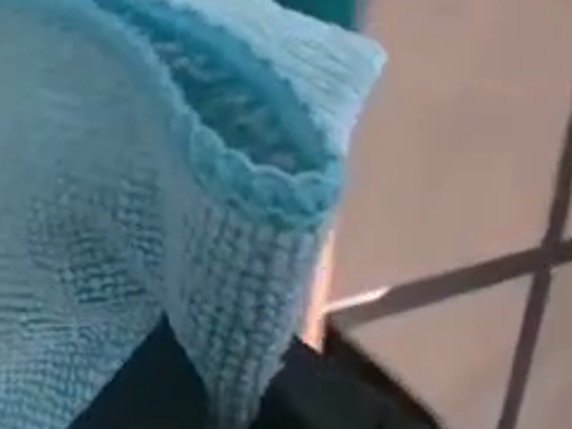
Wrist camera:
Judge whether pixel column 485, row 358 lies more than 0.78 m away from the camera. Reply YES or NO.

YES

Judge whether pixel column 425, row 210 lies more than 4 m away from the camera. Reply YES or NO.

NO

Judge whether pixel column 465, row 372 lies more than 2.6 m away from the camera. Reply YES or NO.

NO

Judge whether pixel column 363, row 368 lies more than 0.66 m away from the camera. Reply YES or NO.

NO

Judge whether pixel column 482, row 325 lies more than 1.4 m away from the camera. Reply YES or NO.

YES

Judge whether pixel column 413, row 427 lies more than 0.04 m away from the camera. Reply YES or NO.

YES

